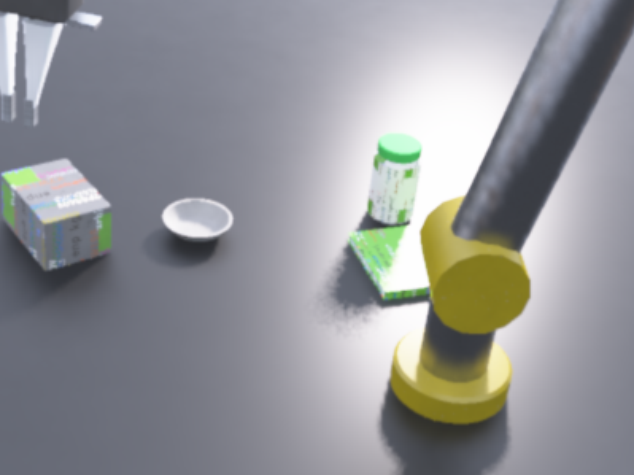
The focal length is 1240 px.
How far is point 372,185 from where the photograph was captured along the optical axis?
153.4 cm

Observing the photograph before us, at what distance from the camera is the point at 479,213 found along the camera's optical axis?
1154 millimetres

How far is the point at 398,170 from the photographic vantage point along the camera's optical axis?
1.50 meters

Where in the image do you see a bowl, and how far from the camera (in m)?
(197,220), 1.509 m

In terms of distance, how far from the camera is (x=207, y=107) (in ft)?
5.76

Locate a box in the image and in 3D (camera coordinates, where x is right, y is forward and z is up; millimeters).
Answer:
(56, 213), at (-287, 1384, 26)

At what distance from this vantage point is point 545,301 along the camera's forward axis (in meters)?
1.45

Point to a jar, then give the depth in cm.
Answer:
[394, 178], 150.7 cm

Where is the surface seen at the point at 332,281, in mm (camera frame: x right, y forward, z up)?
(19, 1437, -51)

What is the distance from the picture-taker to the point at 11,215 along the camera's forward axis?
1447mm

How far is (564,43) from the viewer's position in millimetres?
1057

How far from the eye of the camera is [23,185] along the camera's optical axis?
1.43 metres
